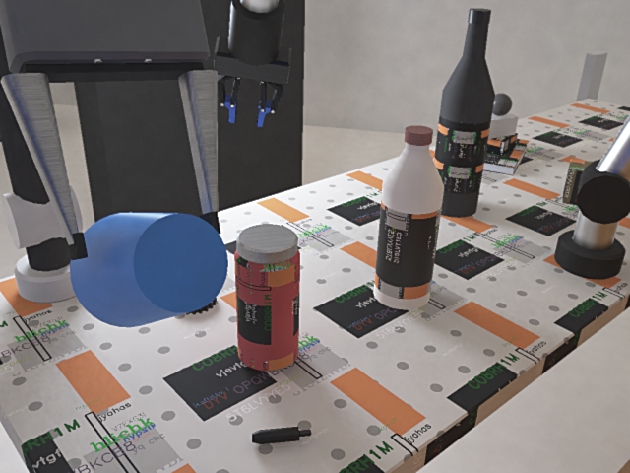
Q: What's the camera depth reading for the cup seen at (149,267) (centimeters)?
A: Approximately 37.3 centimeters.
Q: Is it more than 200 centimeters from the camera to the ball seen at (502,104)?
A: No.
Q: what is distance of the plug seen at (279,435) to the camera
Use centimeters.
A: Approximately 53.5 centimeters.
Q: Depth ordering question: the spot at (458,401) in front of the spot at (276,188) relative to the camera?
A: Yes.
Q: Can you tell me which is farther away, the spot at (32,263) or the spot at (478,68)?
A: The farther one is the spot at (478,68).
Q: Work out how far the spot at (96,246) is from the bottle seen at (409,225). Use centimeters.
A: 36.2 centimeters or so.
